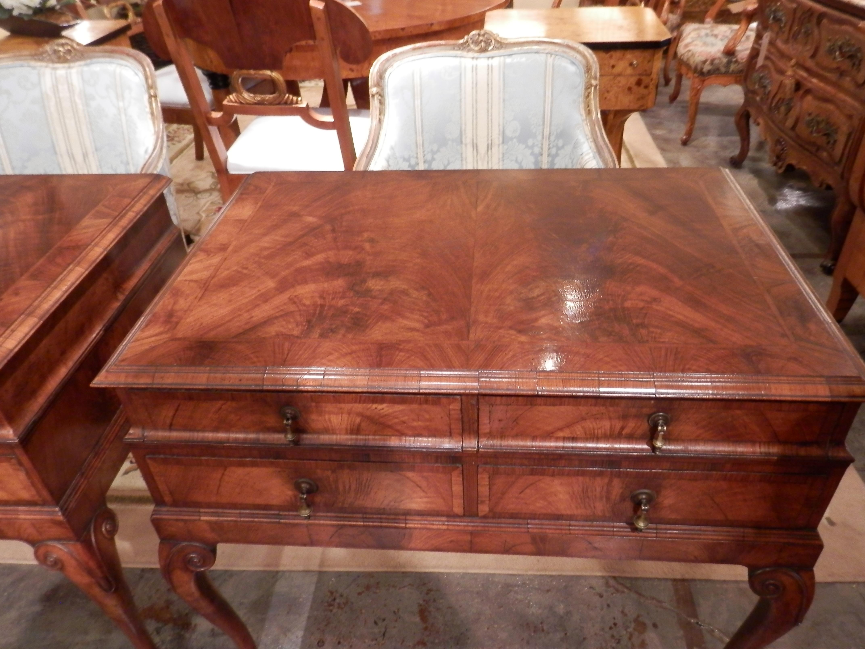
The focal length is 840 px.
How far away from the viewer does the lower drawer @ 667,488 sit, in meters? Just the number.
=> 1.168
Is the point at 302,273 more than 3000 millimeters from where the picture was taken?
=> No.
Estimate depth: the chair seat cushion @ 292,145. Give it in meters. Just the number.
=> 2.280
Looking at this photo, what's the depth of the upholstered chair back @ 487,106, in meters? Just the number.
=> 1.835
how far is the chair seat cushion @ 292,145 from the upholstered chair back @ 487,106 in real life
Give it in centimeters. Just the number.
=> 66.7
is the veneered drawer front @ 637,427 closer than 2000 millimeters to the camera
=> Yes.
